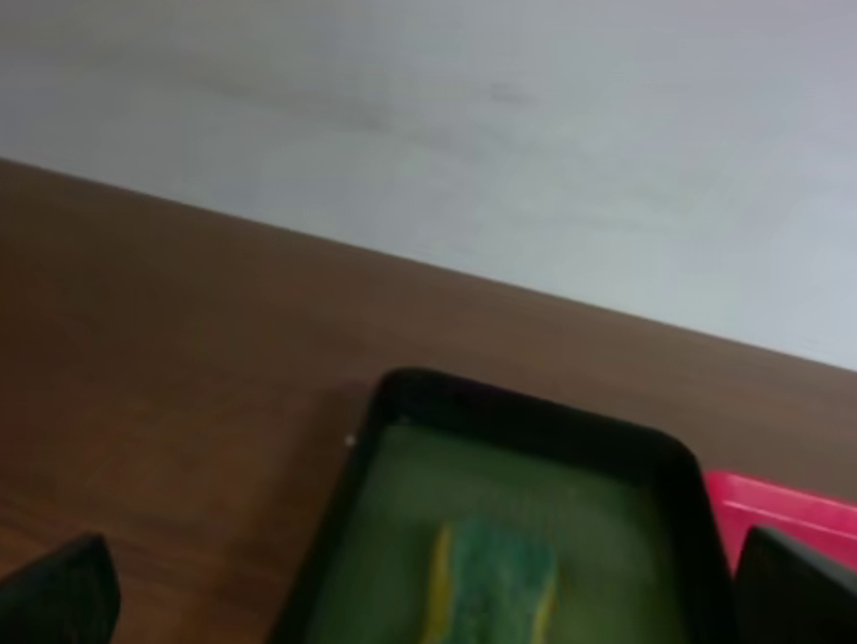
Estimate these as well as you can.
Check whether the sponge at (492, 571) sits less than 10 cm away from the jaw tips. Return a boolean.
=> False
